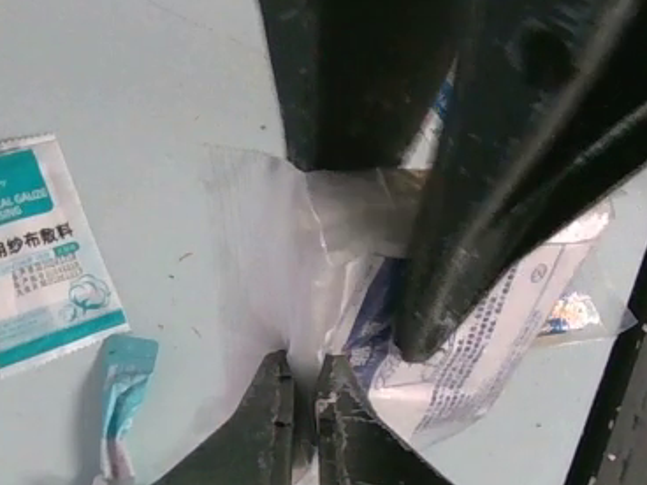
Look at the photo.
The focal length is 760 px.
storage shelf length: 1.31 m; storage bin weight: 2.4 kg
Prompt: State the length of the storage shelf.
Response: 1.31 m

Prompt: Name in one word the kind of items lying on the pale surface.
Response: Packaging

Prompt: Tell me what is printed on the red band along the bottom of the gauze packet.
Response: The band is teal, not red, and looks blank.

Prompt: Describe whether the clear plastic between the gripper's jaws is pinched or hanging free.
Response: The clear plastic is pinched between the tips of the jaws.

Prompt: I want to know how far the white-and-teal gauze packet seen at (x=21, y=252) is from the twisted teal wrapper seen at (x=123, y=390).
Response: 3.0 inches

